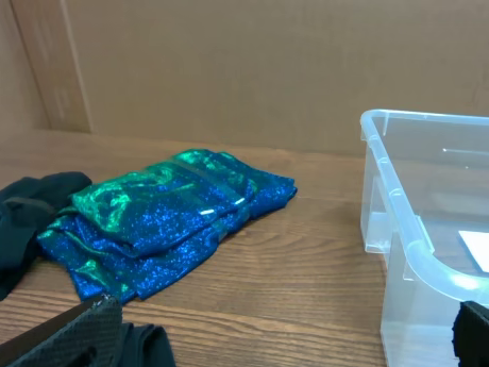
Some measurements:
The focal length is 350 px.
What lateral offset separates the container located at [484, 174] from the gripper's fingertips? right: 23.1 cm
How far in front of the tool tip does the container sit along the approach axis, ignoring sideways offset? roughly 30.0 cm
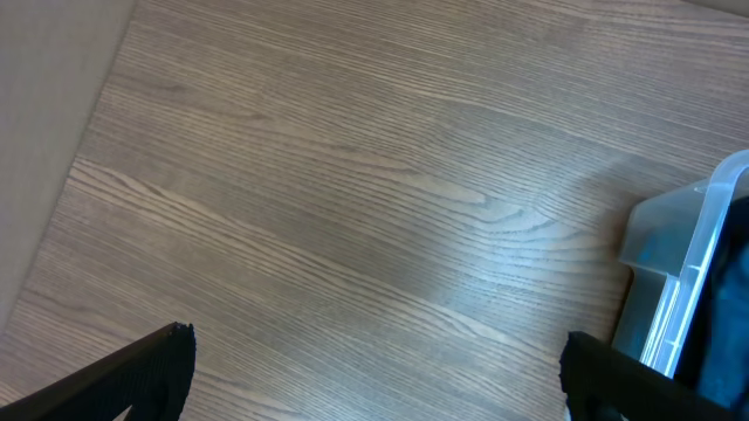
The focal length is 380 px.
What lateral offset separates the container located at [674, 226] from the gripper's fingertips? right: 22.7 cm
How far in front of the tool tip does the container sit along the approach axis, ignoring sideways offset? roughly 18.2 cm
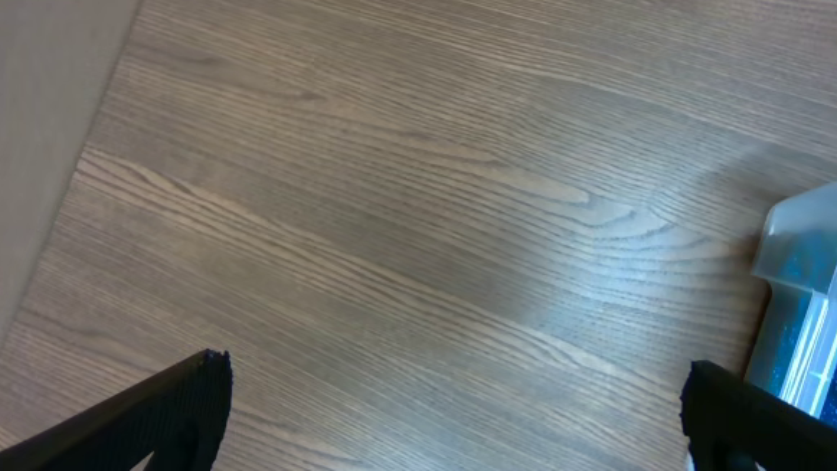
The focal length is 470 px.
What lateral offset separates the container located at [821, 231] from the gripper's fingertips? right: 22.7 cm
How far in front of the tool tip does the container sit along the approach axis, ignoring sideways offset? roughly 18.3 cm
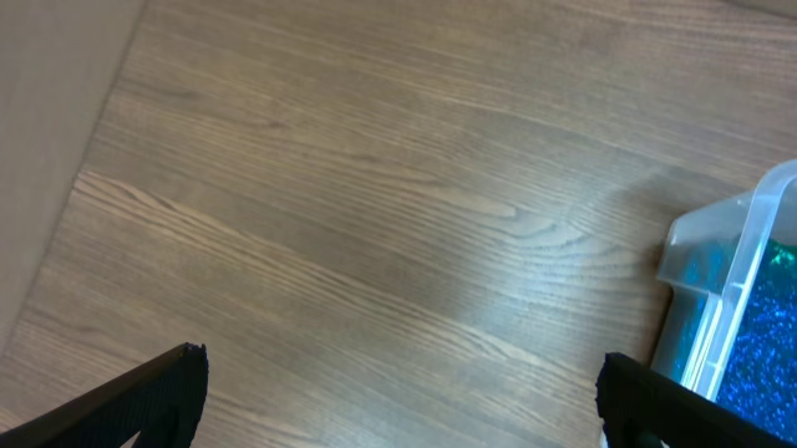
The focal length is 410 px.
What lateral offset separates the container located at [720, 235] from the gripper's fingertips? right: 23.0 cm
How far in front of the tool tip does the container sit along the approach axis, ignoring sideways offset? roughly 18.5 cm
